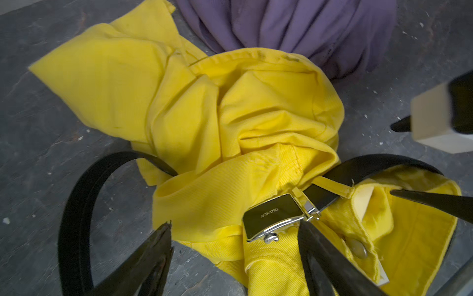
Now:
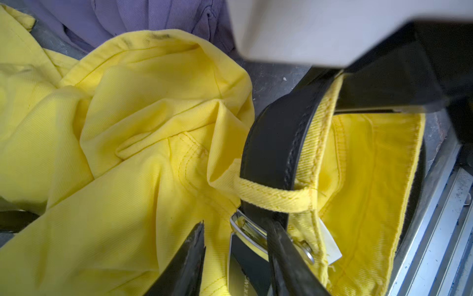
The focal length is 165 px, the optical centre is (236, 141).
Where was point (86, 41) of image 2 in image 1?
[216, 39]
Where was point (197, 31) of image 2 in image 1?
[314, 59]
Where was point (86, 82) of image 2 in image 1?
[207, 71]
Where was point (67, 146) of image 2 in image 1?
[210, 124]
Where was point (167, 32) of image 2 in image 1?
[298, 57]
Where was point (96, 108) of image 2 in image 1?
[231, 100]
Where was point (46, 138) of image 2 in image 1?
[195, 113]
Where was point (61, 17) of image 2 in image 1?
[203, 15]
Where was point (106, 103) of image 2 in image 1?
[238, 99]
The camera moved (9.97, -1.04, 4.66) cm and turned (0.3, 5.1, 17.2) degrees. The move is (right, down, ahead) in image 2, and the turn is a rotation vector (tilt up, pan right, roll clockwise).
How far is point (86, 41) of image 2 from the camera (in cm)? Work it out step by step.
Match in image 1: (216, 39)
Lens distortion: small, but non-square pixels can throw off triangulation
Depth ≈ 22.0 cm
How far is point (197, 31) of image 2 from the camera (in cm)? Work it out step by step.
Match in image 1: (314, 59)
Lens distortion: small, but non-square pixels can throw off triangulation
Depth ≈ 20.1 cm
